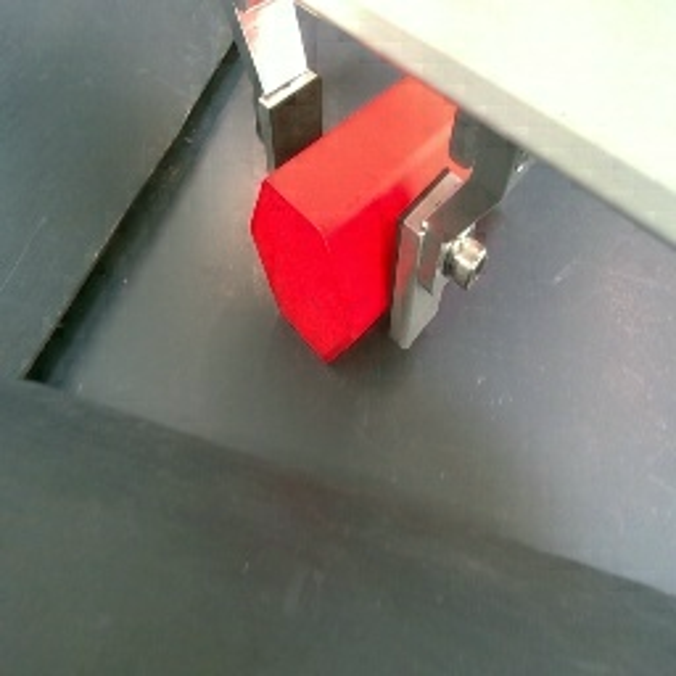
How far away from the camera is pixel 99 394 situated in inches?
5.47

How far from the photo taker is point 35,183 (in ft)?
0.473

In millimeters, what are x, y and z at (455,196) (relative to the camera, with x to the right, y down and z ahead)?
(33, -28, 109)

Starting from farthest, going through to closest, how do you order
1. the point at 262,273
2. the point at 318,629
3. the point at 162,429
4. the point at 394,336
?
the point at 262,273 > the point at 394,336 > the point at 162,429 > the point at 318,629

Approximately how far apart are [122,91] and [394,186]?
0.129 m

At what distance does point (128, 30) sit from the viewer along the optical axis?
185mm

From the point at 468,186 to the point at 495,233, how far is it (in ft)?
0.243

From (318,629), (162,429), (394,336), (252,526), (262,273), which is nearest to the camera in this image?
(318,629)

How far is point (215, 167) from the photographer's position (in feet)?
0.643

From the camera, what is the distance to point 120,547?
0.225 ft

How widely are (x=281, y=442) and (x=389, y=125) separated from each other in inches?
3.38

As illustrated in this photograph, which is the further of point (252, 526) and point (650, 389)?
point (650, 389)

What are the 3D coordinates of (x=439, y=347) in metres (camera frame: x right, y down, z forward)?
(0.039, 0.002, 0.147)

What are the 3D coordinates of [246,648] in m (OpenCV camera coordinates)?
(-0.012, 0.032, 0.056)

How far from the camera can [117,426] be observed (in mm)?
114

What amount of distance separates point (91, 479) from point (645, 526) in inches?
5.71

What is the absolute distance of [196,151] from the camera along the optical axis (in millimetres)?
202

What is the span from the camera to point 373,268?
12.9 centimetres

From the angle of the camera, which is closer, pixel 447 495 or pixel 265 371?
pixel 447 495

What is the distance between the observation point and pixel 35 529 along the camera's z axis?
0.224 ft

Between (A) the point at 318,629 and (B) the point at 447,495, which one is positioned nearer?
(A) the point at 318,629

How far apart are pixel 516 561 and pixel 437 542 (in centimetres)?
1.9

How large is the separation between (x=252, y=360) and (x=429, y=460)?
0.065m
